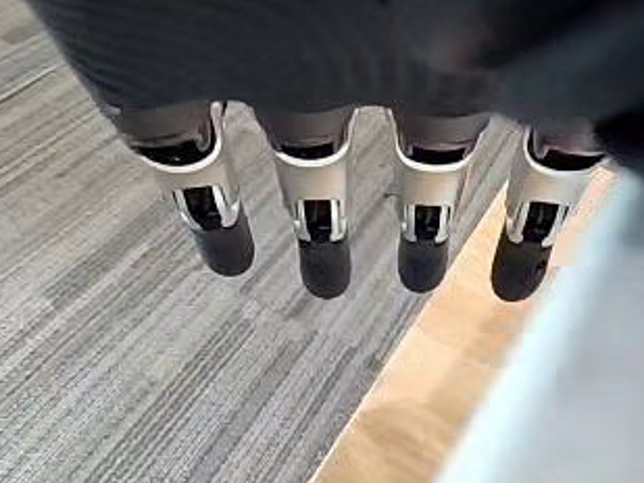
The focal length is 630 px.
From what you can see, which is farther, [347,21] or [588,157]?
[588,157]

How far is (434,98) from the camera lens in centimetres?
8.3

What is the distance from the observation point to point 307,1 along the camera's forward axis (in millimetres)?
67

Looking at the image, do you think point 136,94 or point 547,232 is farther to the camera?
point 547,232

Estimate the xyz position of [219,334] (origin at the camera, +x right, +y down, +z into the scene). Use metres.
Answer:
(-0.129, 0.121, 0.841)

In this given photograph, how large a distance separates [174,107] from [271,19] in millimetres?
31

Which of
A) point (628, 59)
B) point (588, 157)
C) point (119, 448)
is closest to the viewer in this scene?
point (628, 59)

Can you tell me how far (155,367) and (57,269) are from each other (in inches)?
8.03

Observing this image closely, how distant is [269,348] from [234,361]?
47 millimetres

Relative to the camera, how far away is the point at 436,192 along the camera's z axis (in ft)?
0.50

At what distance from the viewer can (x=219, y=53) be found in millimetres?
75

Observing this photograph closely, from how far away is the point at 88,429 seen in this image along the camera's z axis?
74.2cm

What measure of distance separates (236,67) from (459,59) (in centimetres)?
2.5

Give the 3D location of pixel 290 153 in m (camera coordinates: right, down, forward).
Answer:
(-0.006, -0.018, 0.141)

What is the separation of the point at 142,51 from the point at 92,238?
2.982 feet

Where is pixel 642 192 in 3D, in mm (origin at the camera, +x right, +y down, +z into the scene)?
(36, -6, 69)

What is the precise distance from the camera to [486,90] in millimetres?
80

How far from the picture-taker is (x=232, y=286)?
885 mm

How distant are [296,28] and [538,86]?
0.083 feet

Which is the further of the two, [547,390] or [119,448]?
[119,448]

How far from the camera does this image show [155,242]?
931mm

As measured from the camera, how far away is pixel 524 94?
0.07 metres

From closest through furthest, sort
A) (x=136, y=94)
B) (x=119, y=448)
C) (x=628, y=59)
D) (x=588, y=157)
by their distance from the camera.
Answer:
(x=628, y=59), (x=136, y=94), (x=588, y=157), (x=119, y=448)
